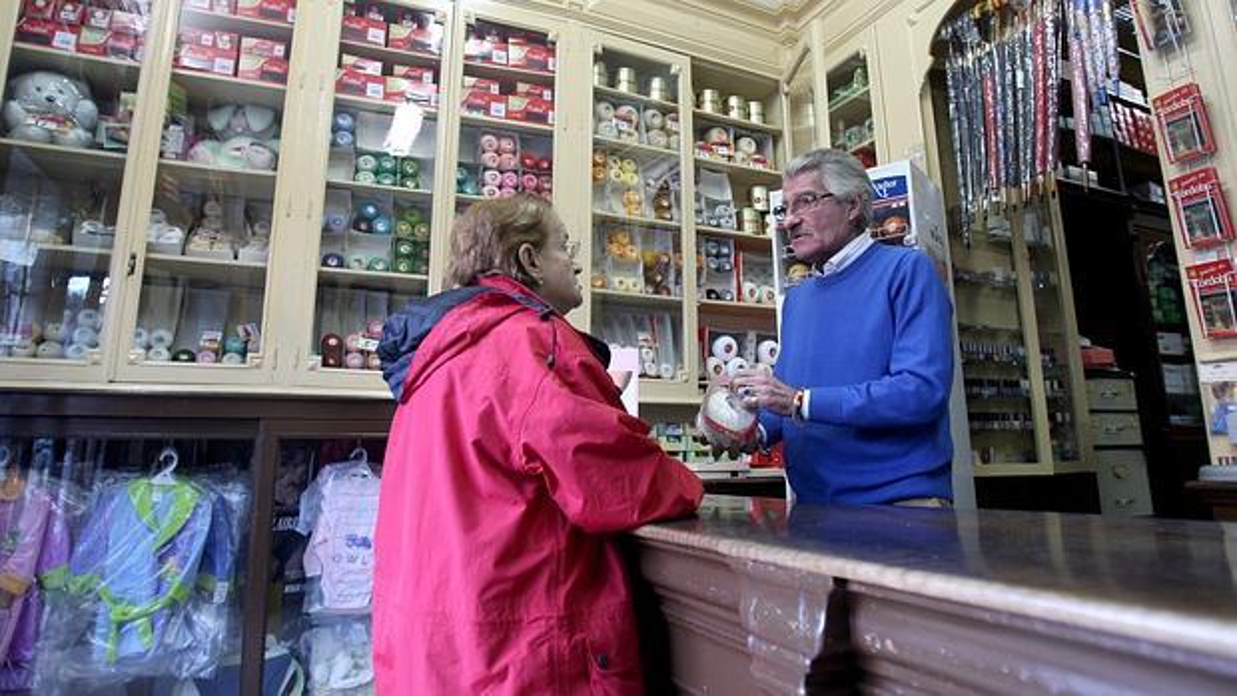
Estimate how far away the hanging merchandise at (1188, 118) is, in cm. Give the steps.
Endpoints: (1174, 86), (1196, 160)
True size ≈ 20.3 cm
Apparent size = √((1196 - 1174)² + (160 - 86)²) = 77 px
Focal length ≈ 680 px
Distance = focal length × true size / apparent size = 680 × 20.3 / 77 = 179.3 cm
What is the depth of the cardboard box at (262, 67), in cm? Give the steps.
Endpoints: (237, 66), (287, 72)
True size ≈ 18.4 cm
Apparent size = √((287 - 237)² + (72 - 66)²) = 50 px
Distance = focal length × true size / apparent size = 680 × 18.4 / 50 = 250.2 cm
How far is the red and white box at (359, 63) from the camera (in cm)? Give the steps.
Endpoints: (340, 61), (383, 69)
True size ≈ 16.6 cm
Apparent size = √((383 - 340)² + (69 - 61)²) = 44 px
Distance = focal length × true size / apparent size = 680 × 16.6 / 44 = 256.5 cm
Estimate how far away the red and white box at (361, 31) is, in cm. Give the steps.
Endpoints: (342, 26), (386, 34)
True size ≈ 17.2 cm
Apparent size = √((386 - 342)² + (34 - 26)²) = 45 px
Distance = focal length × true size / apparent size = 680 × 17.2 / 45 = 259.9 cm
